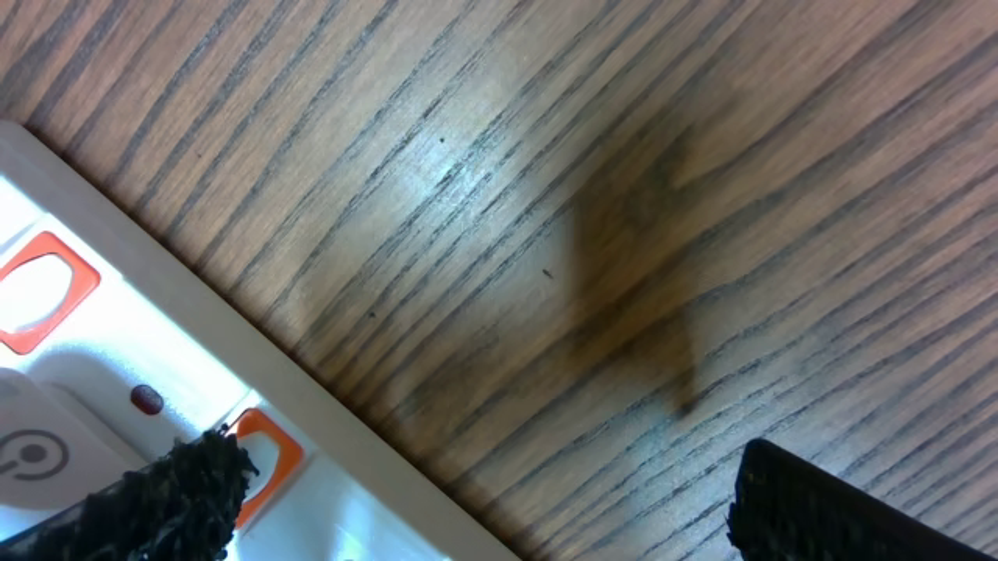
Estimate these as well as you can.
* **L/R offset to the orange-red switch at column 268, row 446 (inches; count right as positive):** -1.8
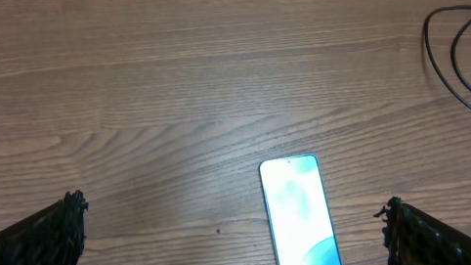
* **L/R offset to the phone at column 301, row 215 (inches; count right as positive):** +3.0
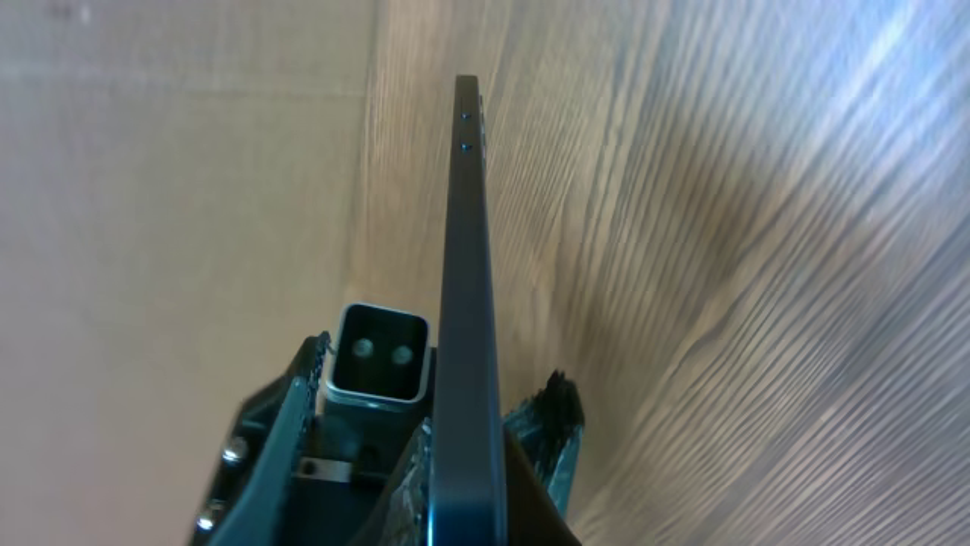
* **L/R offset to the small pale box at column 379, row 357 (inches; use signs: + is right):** -1.7
